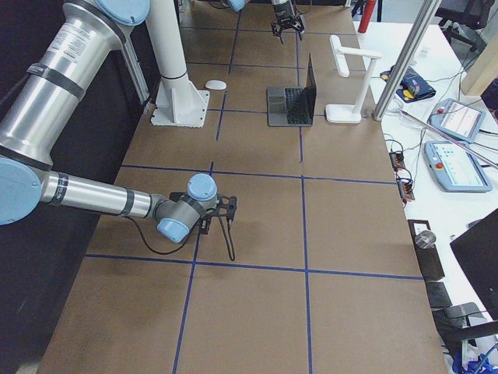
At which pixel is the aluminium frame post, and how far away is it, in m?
(400, 75), 1.222 m
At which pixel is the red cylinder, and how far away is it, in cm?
(367, 12), 201.4 cm
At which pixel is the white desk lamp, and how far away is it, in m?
(352, 113), 1.440 m
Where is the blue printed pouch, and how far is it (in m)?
(412, 86), 1.719 m
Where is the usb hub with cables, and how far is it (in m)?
(397, 157), 1.390 m
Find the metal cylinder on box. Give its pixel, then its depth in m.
(426, 239), 1.080 m
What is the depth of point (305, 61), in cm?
172.5
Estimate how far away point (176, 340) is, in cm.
88.8
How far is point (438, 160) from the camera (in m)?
1.390
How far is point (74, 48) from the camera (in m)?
0.520
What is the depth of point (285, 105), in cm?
149.3
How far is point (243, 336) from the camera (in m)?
0.888
